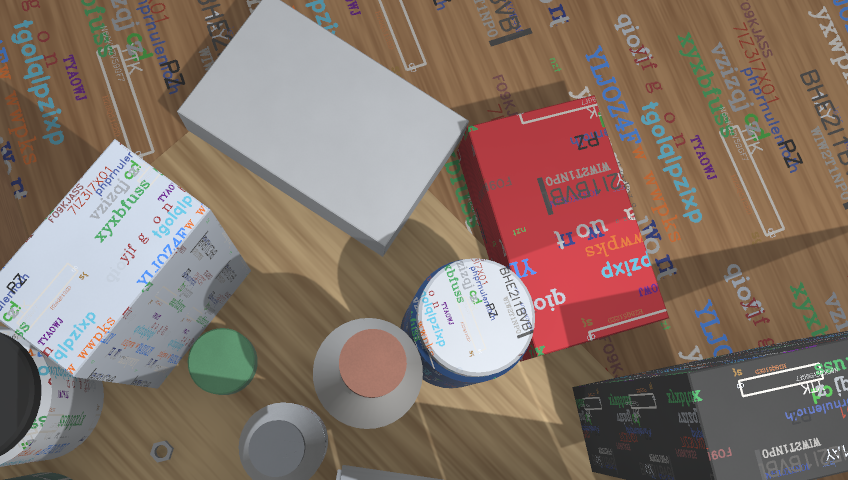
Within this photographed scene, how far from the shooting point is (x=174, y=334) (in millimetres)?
537

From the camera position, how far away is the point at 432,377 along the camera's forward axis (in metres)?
0.55

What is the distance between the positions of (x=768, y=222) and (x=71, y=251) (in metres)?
0.49

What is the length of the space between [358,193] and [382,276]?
0.07m

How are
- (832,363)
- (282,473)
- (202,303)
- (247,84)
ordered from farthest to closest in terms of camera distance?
1. (247,84)
2. (202,303)
3. (282,473)
4. (832,363)

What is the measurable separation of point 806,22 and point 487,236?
322 mm

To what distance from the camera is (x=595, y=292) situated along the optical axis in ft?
1.89

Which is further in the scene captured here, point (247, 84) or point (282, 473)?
point (247, 84)

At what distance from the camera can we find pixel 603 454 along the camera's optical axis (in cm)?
57.4

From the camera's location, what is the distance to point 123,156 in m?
0.43

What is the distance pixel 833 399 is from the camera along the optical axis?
41.3 centimetres

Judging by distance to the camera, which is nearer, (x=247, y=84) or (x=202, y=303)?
(x=202, y=303)

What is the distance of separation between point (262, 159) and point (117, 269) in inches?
7.35

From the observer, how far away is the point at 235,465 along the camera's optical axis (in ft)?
1.94

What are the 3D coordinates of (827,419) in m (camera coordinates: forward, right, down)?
(0.411, 0.191, 0.085)

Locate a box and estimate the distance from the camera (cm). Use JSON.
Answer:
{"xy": [323, 123], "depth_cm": 60.1}

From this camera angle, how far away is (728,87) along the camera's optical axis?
67.9 centimetres

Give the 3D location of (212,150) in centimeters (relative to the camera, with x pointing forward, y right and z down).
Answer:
(63.3, -15.4, -6.5)
